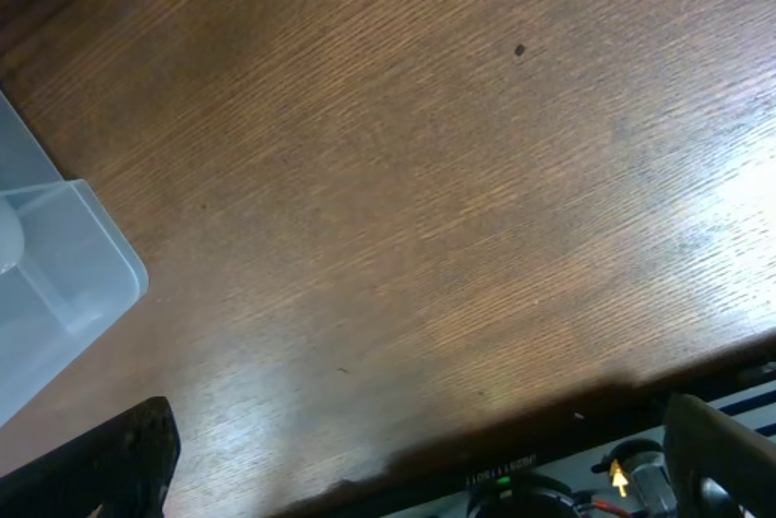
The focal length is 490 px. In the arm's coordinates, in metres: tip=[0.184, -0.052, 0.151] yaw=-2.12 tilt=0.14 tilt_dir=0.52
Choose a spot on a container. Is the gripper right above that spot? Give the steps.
Container: at (39, 269)
Going straight down, the gripper lands at: (451, 203)
Offset right in the image ≈ -0.245 m
Offset up in the image ≈ -0.052 m
Image right, in the arm's axes = (cos(yaw), sin(yaw)) = (cos(-2.12), sin(-2.12)) = (-0.522, -0.853)
Image up, in the arm's axes = (-sin(yaw), cos(yaw)) = (0.853, -0.522)
Move = offset right × image right + offset up × image up = -0.245 × (-0.522, -0.853) + (-0.052) × (0.853, -0.522) = (0.084, 0.236) m
New position = tip + move = (0.184, -0.052) + (0.084, 0.236) = (0.268, 0.184) m
Length of the move = √(0.084² + 0.236²) = 0.251 m
Lined up (within 0.02 m)? 0.251 ≥ 0.02, so no
